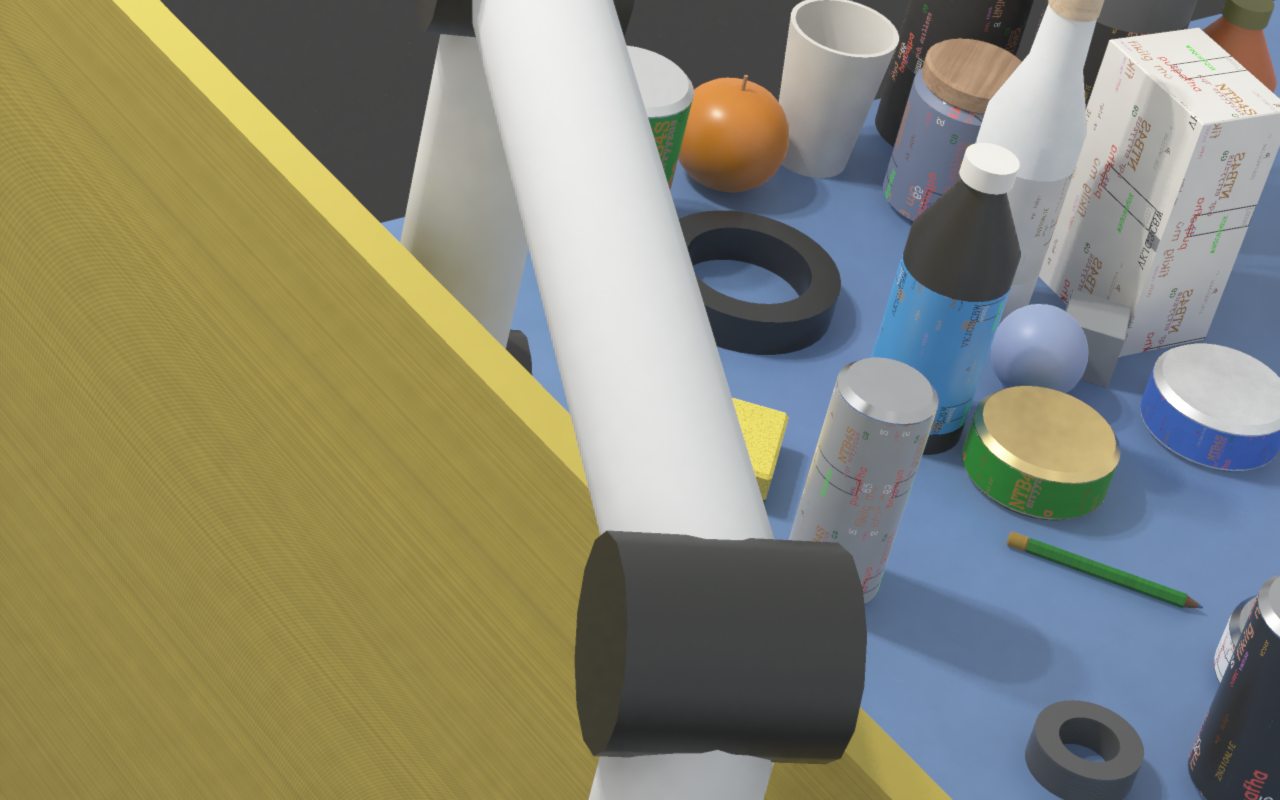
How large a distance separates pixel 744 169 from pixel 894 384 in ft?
1.17

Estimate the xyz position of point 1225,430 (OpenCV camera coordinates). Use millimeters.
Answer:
(337, 18, 1771)

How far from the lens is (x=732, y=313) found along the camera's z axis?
1779 millimetres

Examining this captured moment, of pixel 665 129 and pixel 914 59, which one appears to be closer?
pixel 665 129

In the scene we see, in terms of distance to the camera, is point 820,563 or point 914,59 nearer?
point 820,563

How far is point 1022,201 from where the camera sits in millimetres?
1793

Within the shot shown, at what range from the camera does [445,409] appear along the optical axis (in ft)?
4.04

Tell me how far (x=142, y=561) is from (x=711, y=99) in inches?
21.97

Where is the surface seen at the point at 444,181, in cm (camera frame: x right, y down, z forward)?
(-8.1, -9.0, 127.3)

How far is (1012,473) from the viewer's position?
1706mm

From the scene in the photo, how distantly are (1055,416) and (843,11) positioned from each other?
1.127ft

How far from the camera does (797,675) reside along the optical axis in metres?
0.96

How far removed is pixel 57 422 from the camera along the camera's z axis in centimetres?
152.2

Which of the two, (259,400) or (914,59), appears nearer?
(259,400)

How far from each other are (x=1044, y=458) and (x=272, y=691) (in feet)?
1.65

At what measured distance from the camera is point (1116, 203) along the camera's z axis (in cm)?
184.1

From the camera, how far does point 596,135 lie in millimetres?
1116
